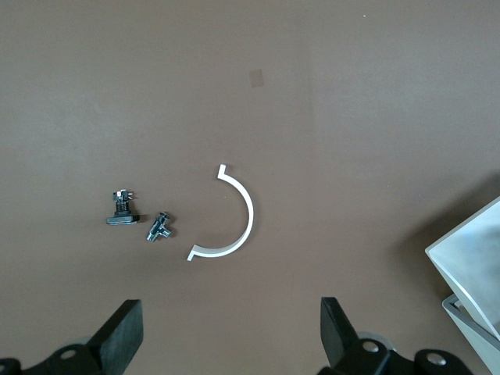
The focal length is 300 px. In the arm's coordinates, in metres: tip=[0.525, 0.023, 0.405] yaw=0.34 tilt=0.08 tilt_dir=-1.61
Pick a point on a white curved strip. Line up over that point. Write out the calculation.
White curved strip: pixel (198, 250)
Where the gripper would land: (253, 189)
Offset right in the image ≈ -0.107 m
Offset up in the image ≈ -0.116 m
Image right, in the arm's axes = (cos(yaw), sin(yaw)) = (cos(0.34), sin(0.34)) = (0.943, 0.333)
Image up, in the arm's axes = (-sin(yaw), cos(yaw)) = (-0.333, 0.943)
Move = offset right × image right + offset up × image up = -0.107 × (0.943, 0.333) + (-0.116) × (-0.333, 0.943) = (-0.062, -0.145) m
Target = tip + move = (0.525, 0.023) + (-0.062, -0.145) = (0.463, -0.122) m
Length of the move = √((-0.062)² + (-0.145)²) = 0.158 m
Lined up already (within 0.02 m)? 0.158 ≥ 0.02, so no
